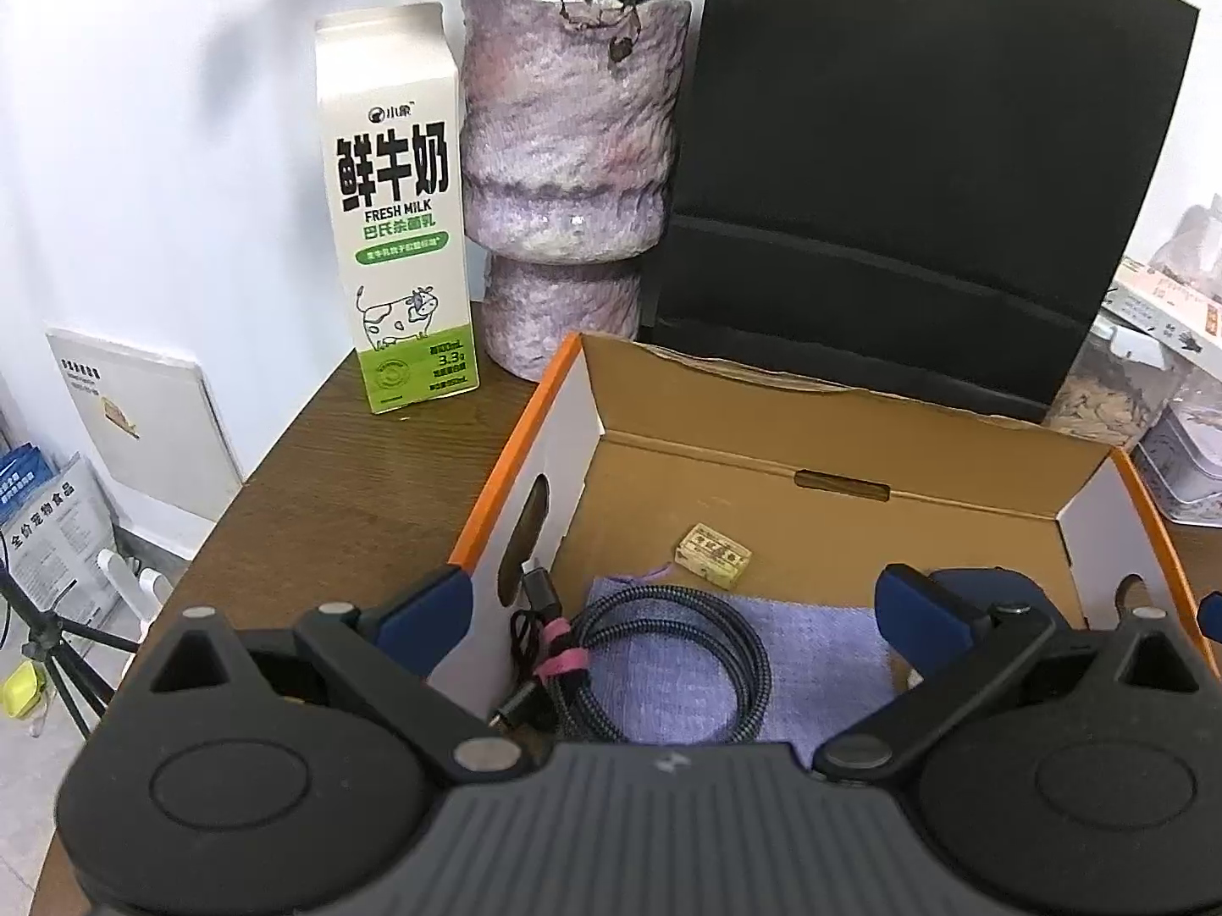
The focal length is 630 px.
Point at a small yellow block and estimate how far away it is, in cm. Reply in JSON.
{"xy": [708, 554], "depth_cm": 29.9}
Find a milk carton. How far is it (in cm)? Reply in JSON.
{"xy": [388, 84], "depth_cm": 25.3}
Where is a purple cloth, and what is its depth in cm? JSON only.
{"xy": [660, 687], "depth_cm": 24.7}
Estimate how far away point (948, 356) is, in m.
0.347
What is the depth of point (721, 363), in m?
0.329
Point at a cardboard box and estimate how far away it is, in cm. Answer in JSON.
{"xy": [642, 443], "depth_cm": 36.4}
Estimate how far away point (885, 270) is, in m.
0.326
